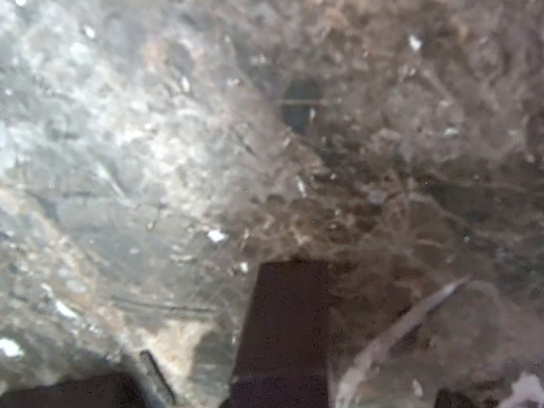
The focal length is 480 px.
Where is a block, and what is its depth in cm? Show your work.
Position in the image: (281, 374)
Edge pixels: (230, 395), (329, 390)
Size in the image = sqrt((329 - 230)**2 + (395 - 390)**2) = 99 px
True size ~ 1.5 cm
Depth = focal length * true size / size in the image = 480 * 1.5 / 99 = 7.3 cm
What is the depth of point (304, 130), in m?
0.092
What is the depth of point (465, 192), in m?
0.096
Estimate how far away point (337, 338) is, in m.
0.106
